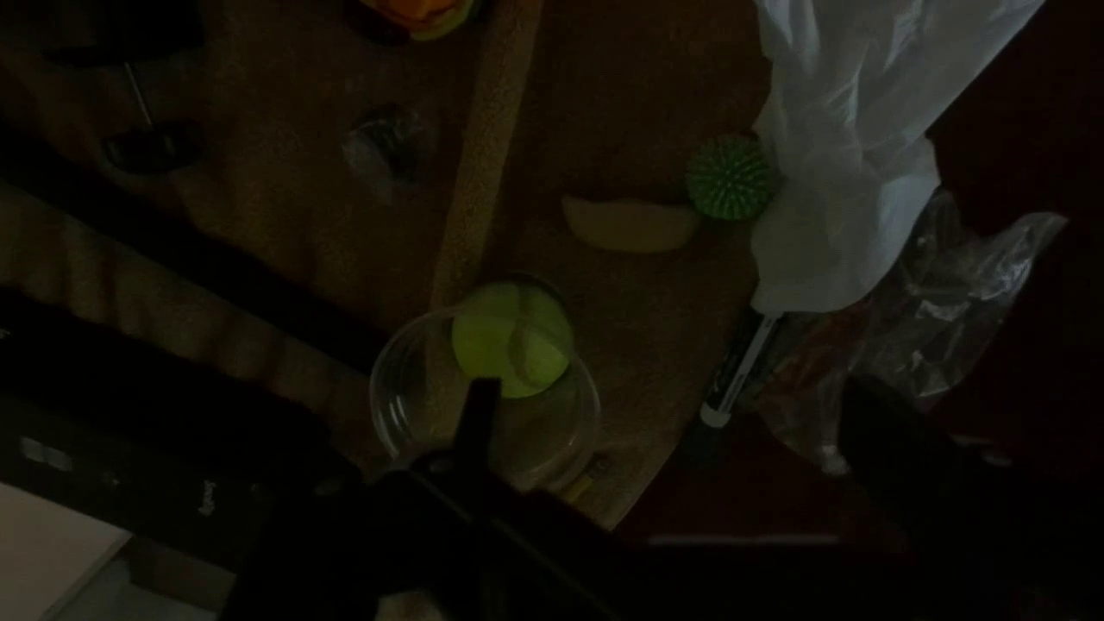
- What would you say the width of the tennis ball @ column 511, row 329 is in metres? Digits only.
= 0.059
- Quick check: width of the green spiky ball @ column 730, row 175 in metres? Digits only.
= 0.036
- How far is the green spiky ball @ column 730, row 175 from me, looking through this camera in metres? Digits only.
= 0.277
- So how far away from us is the tennis ball @ column 511, row 329 in this picture in metres? Digits only.
= 0.296
